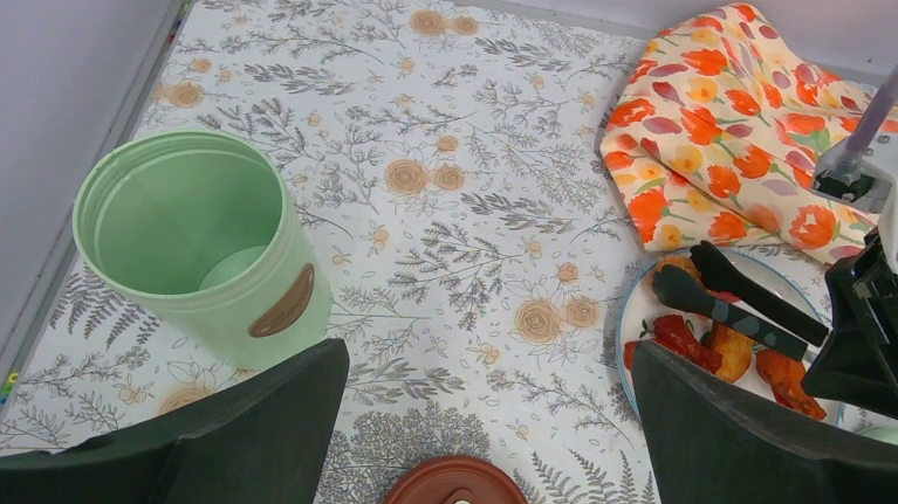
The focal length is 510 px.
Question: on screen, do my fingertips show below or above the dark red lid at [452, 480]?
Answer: above

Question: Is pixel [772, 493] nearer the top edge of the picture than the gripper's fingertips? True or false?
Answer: false

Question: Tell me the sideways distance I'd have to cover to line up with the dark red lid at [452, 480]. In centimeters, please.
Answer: left by 3.1

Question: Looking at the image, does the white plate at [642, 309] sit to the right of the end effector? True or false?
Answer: true

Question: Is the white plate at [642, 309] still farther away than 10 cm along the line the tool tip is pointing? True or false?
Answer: true

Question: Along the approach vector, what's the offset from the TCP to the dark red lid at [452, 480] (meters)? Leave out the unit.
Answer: 0.044

